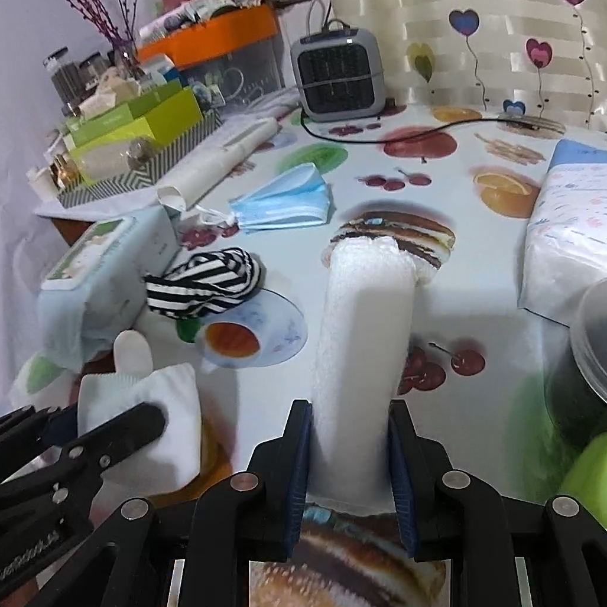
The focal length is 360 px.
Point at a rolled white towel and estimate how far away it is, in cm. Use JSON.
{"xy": [364, 337], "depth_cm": 11.7}
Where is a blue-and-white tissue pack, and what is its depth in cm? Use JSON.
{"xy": [582, 231], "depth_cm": 14.7}
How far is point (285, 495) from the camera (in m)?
0.07
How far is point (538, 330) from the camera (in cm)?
19.2
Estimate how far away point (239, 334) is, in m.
0.24
